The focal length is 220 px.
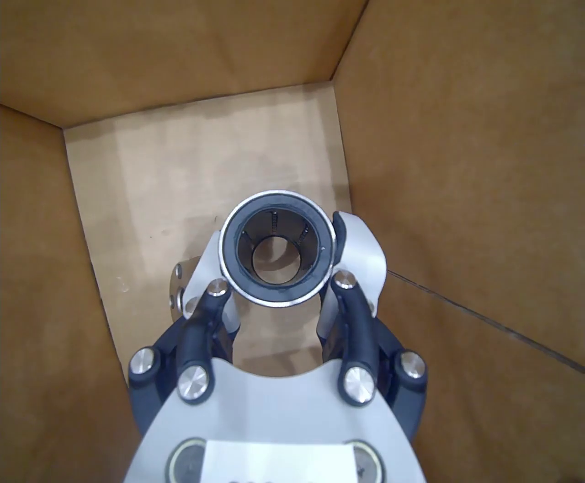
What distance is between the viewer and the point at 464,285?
78 mm

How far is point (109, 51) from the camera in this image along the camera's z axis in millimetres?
98

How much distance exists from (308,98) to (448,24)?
11.5 centimetres

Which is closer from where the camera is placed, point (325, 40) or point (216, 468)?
point (216, 468)

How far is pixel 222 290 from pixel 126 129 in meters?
0.158

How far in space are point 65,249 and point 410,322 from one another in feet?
0.771

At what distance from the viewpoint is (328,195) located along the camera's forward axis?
171mm

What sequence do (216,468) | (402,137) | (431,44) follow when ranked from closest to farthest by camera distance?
1. (216,468)
2. (431,44)
3. (402,137)

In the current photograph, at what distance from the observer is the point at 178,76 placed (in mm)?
129

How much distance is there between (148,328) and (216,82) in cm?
19.4

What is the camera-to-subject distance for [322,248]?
9.0cm

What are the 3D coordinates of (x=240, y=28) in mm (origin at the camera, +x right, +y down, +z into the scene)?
(-22, -103, 102)

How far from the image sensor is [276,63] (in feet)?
0.437

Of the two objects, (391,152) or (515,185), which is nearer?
(515,185)

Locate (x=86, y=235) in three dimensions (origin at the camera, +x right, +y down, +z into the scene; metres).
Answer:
(-0.157, 0.001, 0.166)

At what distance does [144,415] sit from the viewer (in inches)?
2.37

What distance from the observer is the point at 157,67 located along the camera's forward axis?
0.118 m
